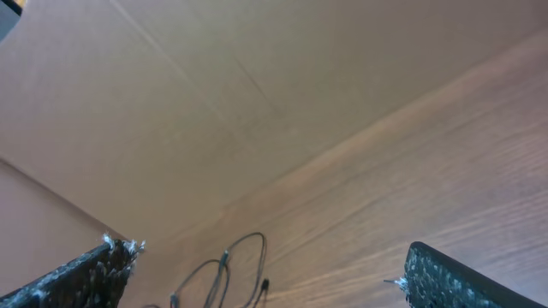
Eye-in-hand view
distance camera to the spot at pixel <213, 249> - 854 mm.
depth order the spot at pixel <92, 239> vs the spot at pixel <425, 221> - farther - The spot at pixel <92, 239>.
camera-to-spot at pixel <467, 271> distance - 72 mm.
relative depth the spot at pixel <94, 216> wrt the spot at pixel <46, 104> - 260 mm.
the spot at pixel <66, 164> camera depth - 894 mm.
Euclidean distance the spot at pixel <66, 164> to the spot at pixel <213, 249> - 554 mm.
